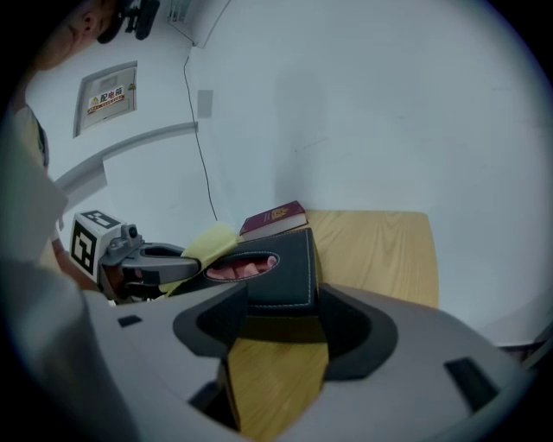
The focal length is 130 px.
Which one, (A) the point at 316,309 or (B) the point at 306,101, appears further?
(B) the point at 306,101

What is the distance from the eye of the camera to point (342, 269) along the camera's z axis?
0.211 metres

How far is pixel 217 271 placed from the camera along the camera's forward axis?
0.522 ft

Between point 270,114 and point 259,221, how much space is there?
42.2cm

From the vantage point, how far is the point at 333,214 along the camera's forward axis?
0.409 m

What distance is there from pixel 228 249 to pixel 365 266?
8.88 inches

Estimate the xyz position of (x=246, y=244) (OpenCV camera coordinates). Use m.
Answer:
(-0.043, 0.031, 0.163)

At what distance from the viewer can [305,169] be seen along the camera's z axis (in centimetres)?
44.1

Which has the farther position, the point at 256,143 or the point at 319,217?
the point at 256,143

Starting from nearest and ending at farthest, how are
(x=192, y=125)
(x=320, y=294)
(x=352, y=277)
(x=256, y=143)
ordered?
1. (x=320, y=294)
2. (x=352, y=277)
3. (x=256, y=143)
4. (x=192, y=125)

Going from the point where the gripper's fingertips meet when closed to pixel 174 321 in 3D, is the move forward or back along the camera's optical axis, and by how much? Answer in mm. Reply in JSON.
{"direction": "back", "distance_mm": 70}

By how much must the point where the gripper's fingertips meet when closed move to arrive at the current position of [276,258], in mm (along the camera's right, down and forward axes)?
(3, -13, 26)

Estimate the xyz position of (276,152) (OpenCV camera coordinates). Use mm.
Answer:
(-16, -278, 494)

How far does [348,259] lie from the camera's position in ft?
0.742

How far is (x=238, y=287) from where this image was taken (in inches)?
3.24

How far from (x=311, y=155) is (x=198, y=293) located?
45.3 centimetres

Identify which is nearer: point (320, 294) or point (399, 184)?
point (320, 294)

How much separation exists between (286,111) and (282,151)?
147 mm

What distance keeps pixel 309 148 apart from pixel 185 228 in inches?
35.05

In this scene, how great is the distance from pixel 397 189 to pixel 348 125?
0.703 ft

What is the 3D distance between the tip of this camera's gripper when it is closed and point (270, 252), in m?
0.038

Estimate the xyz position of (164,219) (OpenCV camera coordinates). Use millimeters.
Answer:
(-745, -6, 680)

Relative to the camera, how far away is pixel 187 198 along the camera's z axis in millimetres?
760

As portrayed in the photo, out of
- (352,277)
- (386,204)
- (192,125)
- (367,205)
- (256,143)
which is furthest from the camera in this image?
(192,125)

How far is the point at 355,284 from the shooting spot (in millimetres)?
175

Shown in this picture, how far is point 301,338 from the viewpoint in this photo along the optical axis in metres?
0.132

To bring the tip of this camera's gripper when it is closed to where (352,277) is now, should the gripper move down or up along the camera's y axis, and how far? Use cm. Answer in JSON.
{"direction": "down", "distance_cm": 4.1}
